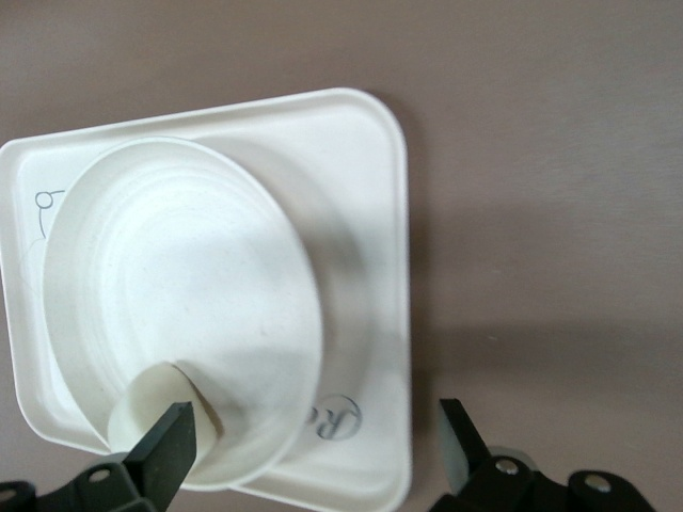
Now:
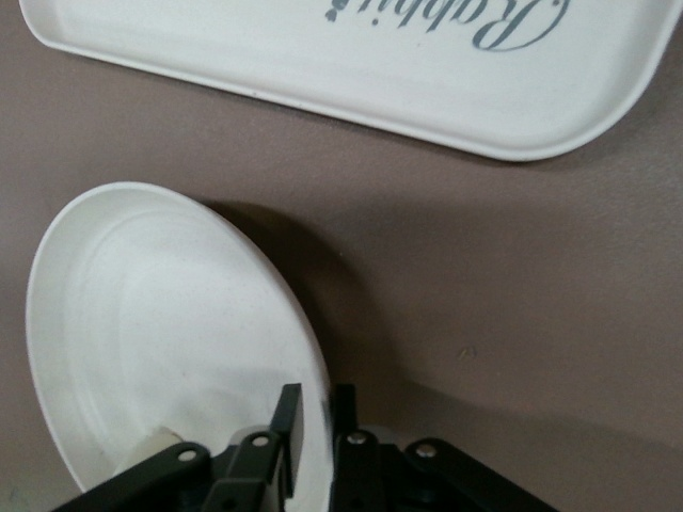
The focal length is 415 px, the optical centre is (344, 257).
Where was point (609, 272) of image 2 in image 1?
out of view
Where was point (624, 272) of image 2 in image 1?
out of view
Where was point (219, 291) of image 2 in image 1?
out of view
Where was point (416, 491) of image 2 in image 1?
on the gripper
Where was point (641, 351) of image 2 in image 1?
out of view
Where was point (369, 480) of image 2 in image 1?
on the gripper
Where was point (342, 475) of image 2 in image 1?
on the gripper
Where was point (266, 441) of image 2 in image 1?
on the gripper
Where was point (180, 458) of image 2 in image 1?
on the gripper
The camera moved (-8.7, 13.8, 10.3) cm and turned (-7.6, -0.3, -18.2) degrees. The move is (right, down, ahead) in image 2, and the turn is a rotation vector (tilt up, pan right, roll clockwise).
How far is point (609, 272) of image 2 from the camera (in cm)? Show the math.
In image 1: out of view, so can't triangulate
Depth ≈ 14.1 cm
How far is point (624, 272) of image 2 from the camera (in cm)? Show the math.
In image 1: out of view, so can't triangulate
Depth ≈ 13.9 cm
